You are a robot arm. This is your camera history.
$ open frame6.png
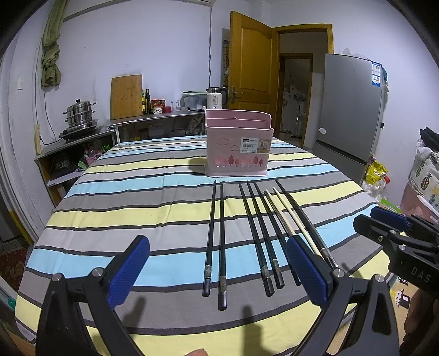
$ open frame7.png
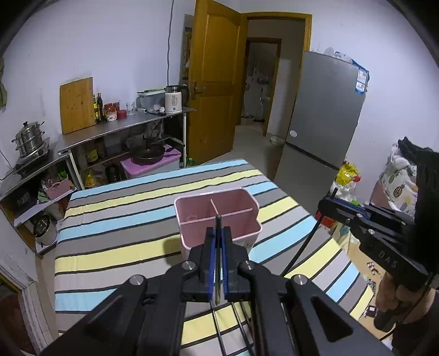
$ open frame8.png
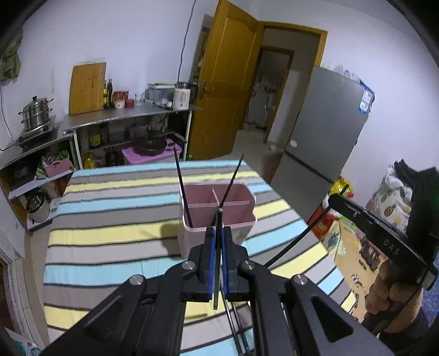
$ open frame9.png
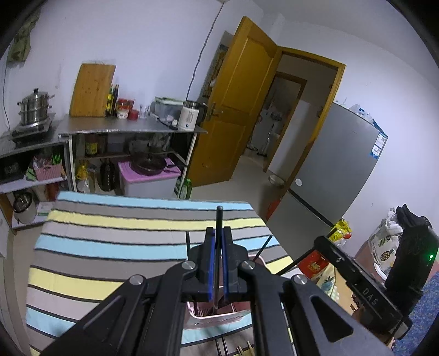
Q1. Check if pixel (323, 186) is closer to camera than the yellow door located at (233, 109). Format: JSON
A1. {"estimate": true}

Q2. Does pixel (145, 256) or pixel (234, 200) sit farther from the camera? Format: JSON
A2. {"estimate": "pixel (234, 200)"}

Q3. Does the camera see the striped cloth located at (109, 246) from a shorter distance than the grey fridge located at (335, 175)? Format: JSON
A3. {"estimate": true}

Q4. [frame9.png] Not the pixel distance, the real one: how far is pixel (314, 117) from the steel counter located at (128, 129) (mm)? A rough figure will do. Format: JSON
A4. {"estimate_mm": 2720}

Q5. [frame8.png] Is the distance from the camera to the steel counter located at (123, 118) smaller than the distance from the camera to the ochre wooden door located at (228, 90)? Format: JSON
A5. {"estimate": true}

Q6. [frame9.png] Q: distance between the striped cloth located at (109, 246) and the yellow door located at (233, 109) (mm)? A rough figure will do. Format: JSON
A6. {"estimate_mm": 1653}

